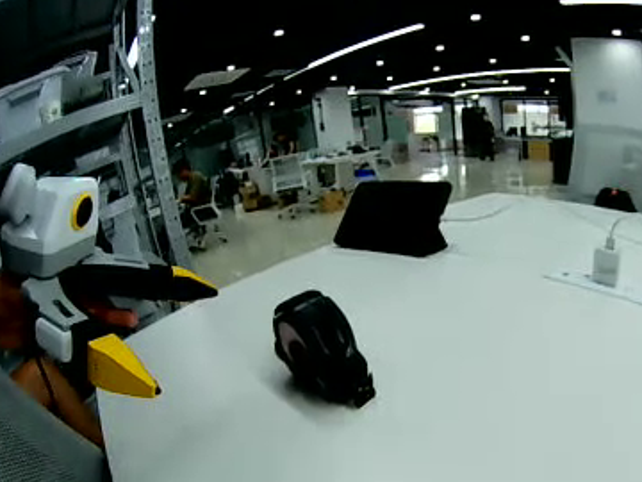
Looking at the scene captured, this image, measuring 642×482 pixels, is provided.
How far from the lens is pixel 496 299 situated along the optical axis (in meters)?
0.430

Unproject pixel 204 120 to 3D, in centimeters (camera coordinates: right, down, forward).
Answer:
(-204.5, -212.1, 607.7)

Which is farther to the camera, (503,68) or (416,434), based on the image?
(503,68)

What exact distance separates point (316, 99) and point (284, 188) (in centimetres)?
151.7

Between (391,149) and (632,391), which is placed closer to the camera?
(632,391)

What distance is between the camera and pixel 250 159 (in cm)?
581.5

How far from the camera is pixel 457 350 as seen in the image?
341 millimetres

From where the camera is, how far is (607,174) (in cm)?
94.0

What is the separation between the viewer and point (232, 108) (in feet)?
19.824

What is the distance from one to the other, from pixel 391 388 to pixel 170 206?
0.923m

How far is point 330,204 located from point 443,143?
2051mm

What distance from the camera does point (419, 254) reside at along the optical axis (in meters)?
0.634

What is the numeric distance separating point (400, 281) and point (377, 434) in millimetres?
305

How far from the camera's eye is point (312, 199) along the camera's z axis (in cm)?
535.8

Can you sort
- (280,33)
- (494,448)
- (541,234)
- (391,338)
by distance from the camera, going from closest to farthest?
(494,448), (391,338), (541,234), (280,33)

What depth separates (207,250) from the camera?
4277mm

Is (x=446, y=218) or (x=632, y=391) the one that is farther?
(x=446, y=218)

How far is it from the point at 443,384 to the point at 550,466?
4.93 inches

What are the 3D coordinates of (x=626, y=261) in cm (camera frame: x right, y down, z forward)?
(49.5, 0.4, 47.6)

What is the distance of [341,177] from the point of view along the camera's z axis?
5053 millimetres

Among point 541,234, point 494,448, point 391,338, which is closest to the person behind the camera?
point 494,448

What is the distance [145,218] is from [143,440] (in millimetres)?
1373

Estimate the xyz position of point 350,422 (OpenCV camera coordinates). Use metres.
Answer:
(0.020, 0.145, 0.279)
